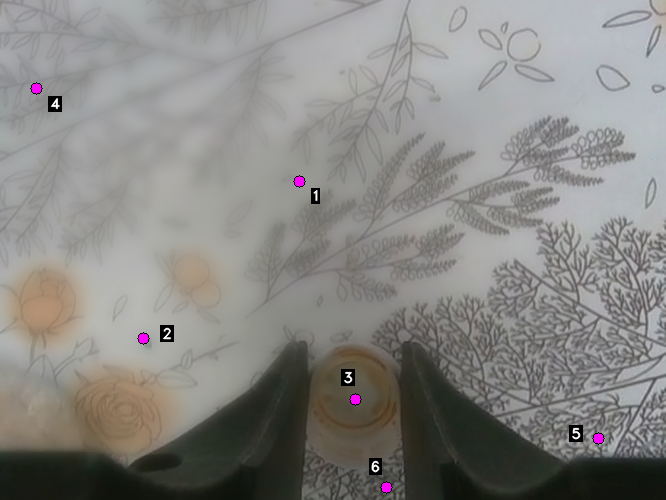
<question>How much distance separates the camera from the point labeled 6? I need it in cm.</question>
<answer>17</answer>
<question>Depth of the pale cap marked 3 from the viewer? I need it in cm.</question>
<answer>15</answer>
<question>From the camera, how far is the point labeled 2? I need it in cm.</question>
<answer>17</answer>
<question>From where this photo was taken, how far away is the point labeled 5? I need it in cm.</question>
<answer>16</answer>
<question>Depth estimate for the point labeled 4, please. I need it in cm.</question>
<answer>16</answer>
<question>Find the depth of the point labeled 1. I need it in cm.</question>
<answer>16</answer>
